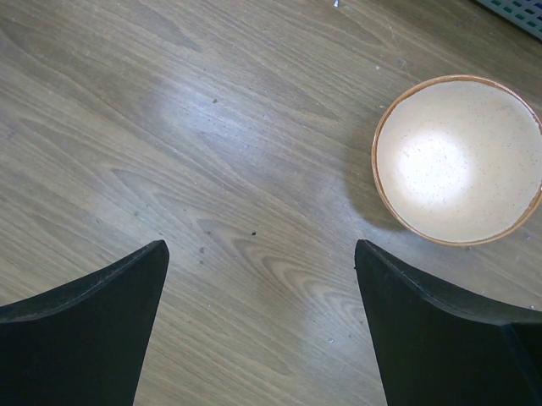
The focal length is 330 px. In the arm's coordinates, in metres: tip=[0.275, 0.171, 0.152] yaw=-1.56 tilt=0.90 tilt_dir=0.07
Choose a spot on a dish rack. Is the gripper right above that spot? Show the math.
Dish rack: pixel (523, 13)
Where the gripper would land: (276, 231)
Gap right in the image ≈ 0.187 m
Gap up in the image ≈ 0.162 m
Image right, in the arm's axes = (cos(yaw), sin(yaw)) = (cos(-1.56), sin(-1.56)) = (0.011, -1.000)
Image up, in the arm's axes = (-sin(yaw), cos(yaw)) = (1.000, 0.011)
Move = gap right × image right + gap up × image up = 0.187 × (0.011, -1.000) + 0.162 × (1.000, 0.011) = (0.164, -0.185) m
Target = tip + move = (0.275, 0.171) + (0.164, -0.185) = (0.439, -0.014) m
Distance to move = √(0.164² + (-0.185)²) = 0.247 m
Lined up (within 0.02 m)? 0.247 ≥ 0.02, so no
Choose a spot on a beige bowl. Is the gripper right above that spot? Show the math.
Beige bowl: pixel (458, 144)
Where the gripper would land: (276, 231)
Gap right in the image ≈ 0.147 m
Gap up in the image ≈ 0.069 m
Image right, in the arm's axes = (cos(yaw), sin(yaw)) = (cos(-1.56), sin(-1.56)) = (0.011, -1.000)
Image up, in the arm's axes = (-sin(yaw), cos(yaw)) = (1.000, 0.011)
Move = gap right × image right + gap up × image up = 0.147 × (0.011, -1.000) + 0.069 × (1.000, 0.011) = (0.071, -0.146) m
Target = tip + move = (0.275, 0.171) + (0.071, -0.146) = (0.346, 0.025) m
Distance to move = √(0.071² + (-0.146)²) = 0.162 m
Lined up (within 0.02 m)? 0.162 ≥ 0.02, so no
